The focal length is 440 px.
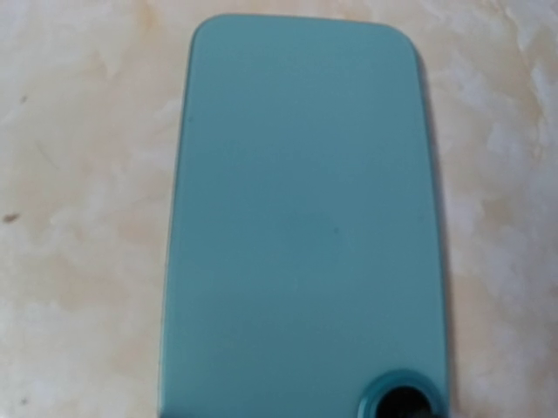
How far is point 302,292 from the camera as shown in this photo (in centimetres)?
11.1

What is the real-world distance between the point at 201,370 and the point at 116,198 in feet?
0.173

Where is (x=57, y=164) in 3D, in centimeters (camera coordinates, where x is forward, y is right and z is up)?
(12.2, -6.4, 1.3)

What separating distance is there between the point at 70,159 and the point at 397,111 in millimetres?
99

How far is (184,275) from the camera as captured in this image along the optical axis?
11.2 centimetres

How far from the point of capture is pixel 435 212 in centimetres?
12.2

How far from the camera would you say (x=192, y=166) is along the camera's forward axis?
12.1 centimetres

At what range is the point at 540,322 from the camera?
11.6 centimetres

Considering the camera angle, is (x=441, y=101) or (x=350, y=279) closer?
(x=350, y=279)

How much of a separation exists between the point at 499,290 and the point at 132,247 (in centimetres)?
10.3

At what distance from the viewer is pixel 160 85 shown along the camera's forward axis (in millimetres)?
132

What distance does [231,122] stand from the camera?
126mm

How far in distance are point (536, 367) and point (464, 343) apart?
24 mm

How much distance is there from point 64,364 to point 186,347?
0.110 feet

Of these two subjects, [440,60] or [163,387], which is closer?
[163,387]

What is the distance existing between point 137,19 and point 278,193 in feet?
0.259

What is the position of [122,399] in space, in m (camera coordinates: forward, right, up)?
(0.104, -0.038, -0.048)

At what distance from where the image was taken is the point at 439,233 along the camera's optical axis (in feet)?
0.402

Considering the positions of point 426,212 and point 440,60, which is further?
point 440,60

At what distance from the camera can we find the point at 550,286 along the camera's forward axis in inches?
4.70

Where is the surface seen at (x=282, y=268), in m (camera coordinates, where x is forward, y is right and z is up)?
(0.113, 0.002, -0.015)
